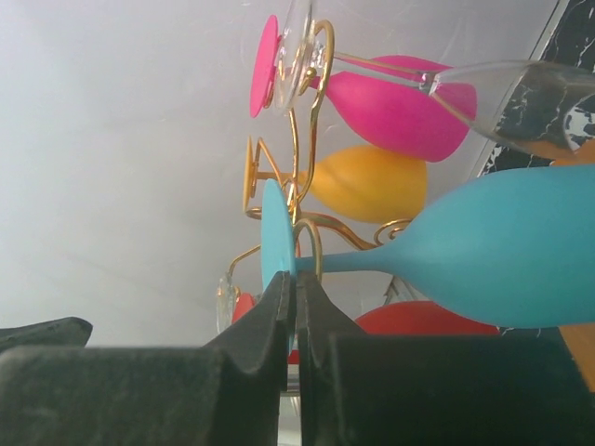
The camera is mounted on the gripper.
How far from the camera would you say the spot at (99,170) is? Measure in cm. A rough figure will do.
51 cm
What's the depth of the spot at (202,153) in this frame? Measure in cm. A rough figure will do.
52 cm
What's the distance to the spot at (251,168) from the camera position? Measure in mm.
357 mm
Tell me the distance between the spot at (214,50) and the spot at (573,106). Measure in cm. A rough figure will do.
37 cm
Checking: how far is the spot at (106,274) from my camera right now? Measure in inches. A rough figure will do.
23 in
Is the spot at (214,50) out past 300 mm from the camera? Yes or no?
yes
